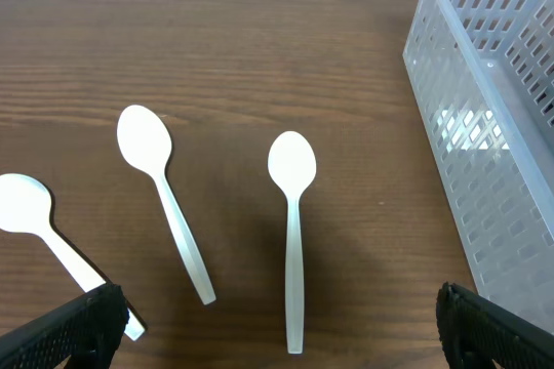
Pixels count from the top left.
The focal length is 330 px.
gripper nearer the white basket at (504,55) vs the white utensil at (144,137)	the white utensil
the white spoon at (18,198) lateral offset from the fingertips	left by 18.3 centimeters
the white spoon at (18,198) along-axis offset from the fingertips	13.5 centimeters
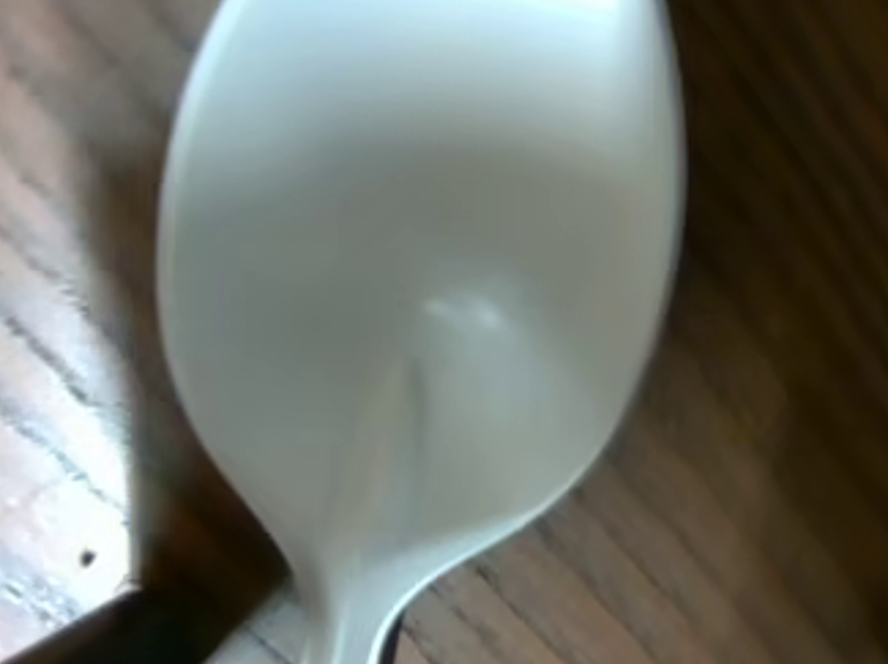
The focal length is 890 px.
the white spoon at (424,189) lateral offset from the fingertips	left by 0.7 centimeters
